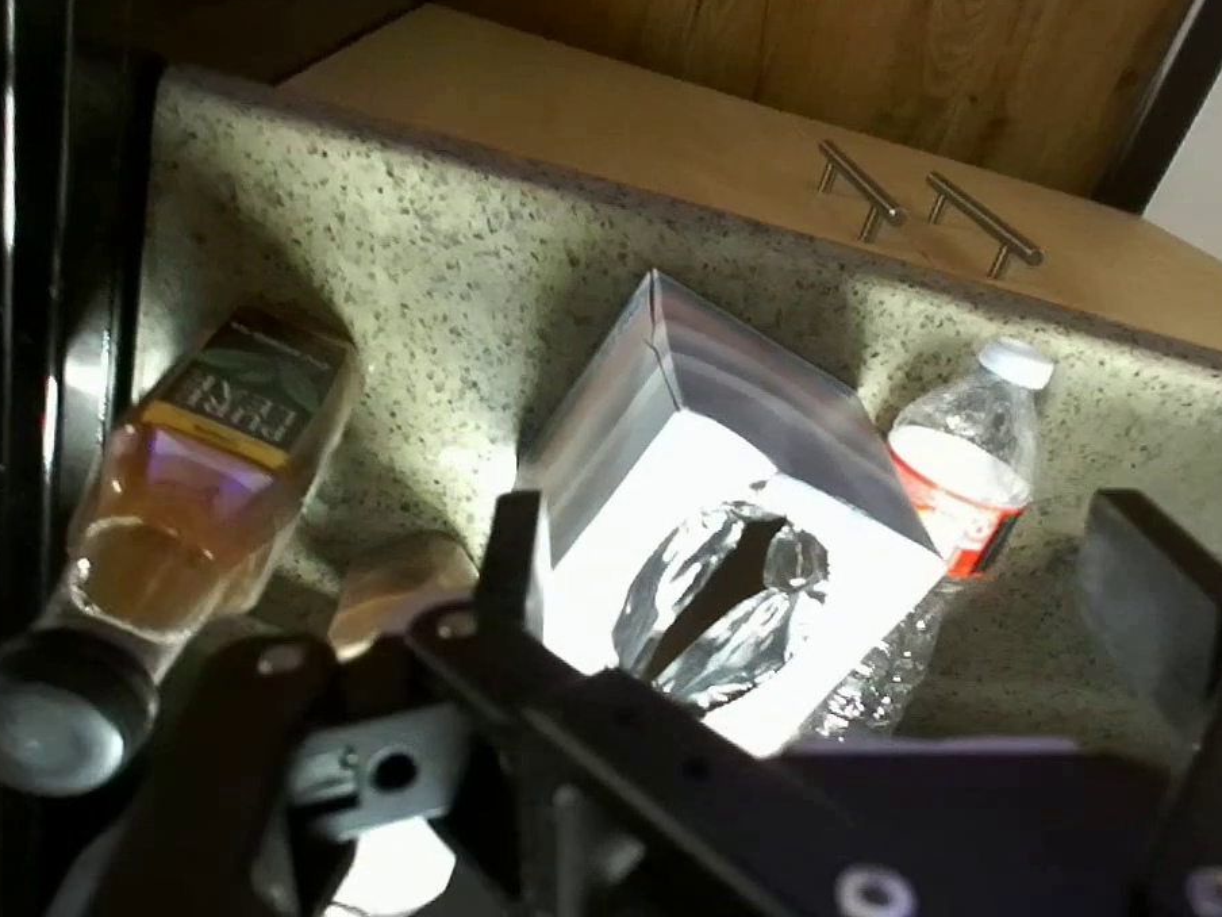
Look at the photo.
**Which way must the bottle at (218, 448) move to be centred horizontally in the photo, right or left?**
Right.

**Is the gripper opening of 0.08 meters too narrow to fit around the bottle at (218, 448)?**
No.

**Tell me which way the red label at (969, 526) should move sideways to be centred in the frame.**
Left.

